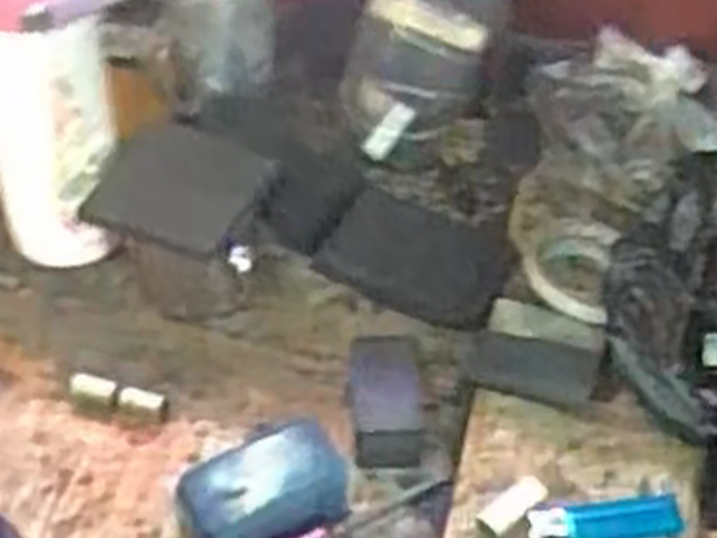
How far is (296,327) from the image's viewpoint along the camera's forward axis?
81.1 cm

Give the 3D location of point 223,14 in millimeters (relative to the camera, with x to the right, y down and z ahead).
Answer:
(-87, -166, 876)

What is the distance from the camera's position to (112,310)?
831 mm

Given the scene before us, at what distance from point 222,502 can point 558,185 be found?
12.05 inches

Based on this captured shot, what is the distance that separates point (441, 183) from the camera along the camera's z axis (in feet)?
2.899

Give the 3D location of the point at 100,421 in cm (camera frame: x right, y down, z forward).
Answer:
(-14.6, 8.7, 76.5)

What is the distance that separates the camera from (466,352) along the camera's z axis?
784 mm

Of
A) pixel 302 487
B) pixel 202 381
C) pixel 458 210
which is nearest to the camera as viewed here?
pixel 302 487

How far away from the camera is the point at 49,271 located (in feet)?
2.768

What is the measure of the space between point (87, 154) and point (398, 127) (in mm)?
210

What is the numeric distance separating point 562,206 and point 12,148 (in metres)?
0.335

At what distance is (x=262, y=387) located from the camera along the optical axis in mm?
783

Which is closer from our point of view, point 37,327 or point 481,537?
point 481,537

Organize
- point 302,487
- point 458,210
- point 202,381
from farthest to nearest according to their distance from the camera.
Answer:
point 458,210, point 202,381, point 302,487

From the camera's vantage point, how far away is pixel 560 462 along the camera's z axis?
0.732 metres

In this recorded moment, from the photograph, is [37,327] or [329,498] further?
[37,327]

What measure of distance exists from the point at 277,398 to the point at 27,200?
7.53 inches

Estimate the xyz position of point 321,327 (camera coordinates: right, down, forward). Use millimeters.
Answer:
(-22, 36, 811)

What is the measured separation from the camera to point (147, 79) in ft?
2.956

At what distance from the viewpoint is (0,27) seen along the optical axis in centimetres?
72.0

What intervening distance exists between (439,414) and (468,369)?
1.36 inches

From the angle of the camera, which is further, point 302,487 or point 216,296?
point 216,296

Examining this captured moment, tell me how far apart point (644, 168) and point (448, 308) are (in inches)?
5.75
